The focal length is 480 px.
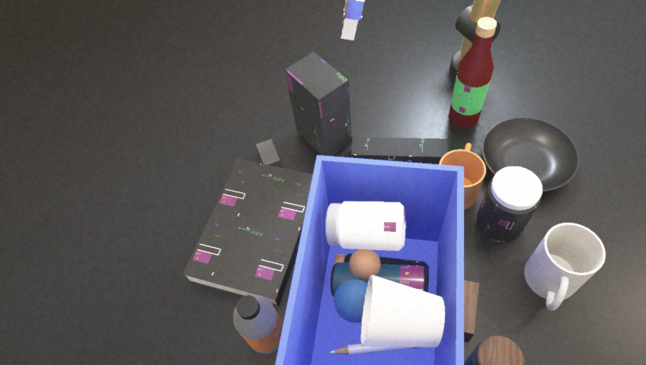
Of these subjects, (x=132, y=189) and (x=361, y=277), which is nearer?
(x=361, y=277)

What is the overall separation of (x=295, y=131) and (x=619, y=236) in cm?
61.3

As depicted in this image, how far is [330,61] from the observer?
1.08 metres

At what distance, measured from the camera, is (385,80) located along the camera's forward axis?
103.2 centimetres

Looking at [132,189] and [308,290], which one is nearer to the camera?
[308,290]

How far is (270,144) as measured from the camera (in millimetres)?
934

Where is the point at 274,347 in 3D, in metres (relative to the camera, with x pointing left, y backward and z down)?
(0.074, -0.731, 0.255)

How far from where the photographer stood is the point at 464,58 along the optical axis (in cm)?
83.2

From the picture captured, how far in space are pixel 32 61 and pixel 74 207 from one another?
0.48m

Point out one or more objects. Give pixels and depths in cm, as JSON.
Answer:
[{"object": "book", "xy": [253, 232], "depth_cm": 82.0}, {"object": "jar", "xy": [509, 204], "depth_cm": 70.9}, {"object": "block", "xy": [268, 153], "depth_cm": 92.3}, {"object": "bottle", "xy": [473, 77], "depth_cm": 82.8}]

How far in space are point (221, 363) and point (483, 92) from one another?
645 millimetres

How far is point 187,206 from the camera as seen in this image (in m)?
0.90

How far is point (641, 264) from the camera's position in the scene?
2.515 feet

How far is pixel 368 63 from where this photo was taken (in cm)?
106.4

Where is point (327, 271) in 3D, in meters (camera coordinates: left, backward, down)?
(-0.007, -0.803, 0.150)

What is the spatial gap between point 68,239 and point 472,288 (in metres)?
0.72

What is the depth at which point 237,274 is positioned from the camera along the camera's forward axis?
0.78 m

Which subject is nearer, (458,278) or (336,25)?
(458,278)
